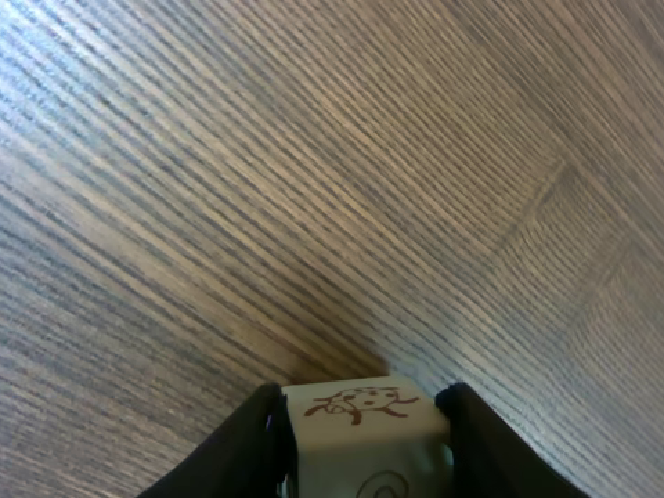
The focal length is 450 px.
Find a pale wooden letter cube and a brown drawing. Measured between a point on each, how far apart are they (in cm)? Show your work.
Pale wooden letter cube: at (371, 428), depth ≈ 8.2 cm
Brown drawing: at (358, 400), depth ≈ 9.3 cm
Gap across the image ≈ 0.3 cm
Depth gap = 9.3 - 8.2 = 1.1 cm
Distance = √(gap across the image² + depth gap²) = √(0.3² + 1.1²) = 1.1 cm
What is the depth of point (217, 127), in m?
0.097
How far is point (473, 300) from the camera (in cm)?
12.4
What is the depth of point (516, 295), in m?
0.129
